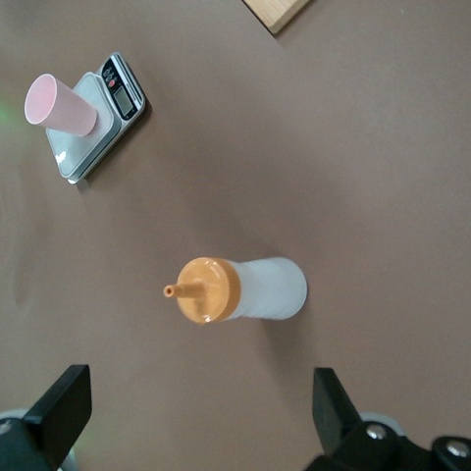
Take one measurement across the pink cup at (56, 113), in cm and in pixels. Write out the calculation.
Physical size ≈ 6.9 cm
Edges: (47, 127), (73, 90)
Size in the image = √((73 − 47)² + (127 − 90)²) = 45 px
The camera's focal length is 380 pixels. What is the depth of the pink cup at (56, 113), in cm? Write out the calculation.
Depth = focal length × physical size / size in the image = 380 × 6.9 / 45 = 58.3 cm
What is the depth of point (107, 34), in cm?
69.6
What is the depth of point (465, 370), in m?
0.34
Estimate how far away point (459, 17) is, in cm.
37.9
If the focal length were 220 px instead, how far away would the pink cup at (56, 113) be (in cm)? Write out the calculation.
Depth = focal length × physical size / size in the image = 220 × 6.9 / 45 = 33.7 cm
